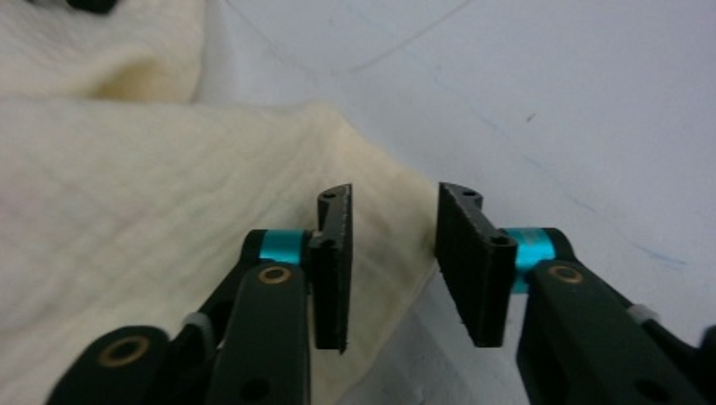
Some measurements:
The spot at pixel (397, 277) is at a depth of 9.3 cm.
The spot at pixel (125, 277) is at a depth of 9.7 cm.
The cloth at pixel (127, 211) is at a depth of 10.2 cm.
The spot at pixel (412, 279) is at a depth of 9.6 cm.
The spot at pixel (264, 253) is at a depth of 7.6 cm.
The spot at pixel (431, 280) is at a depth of 10.0 cm.
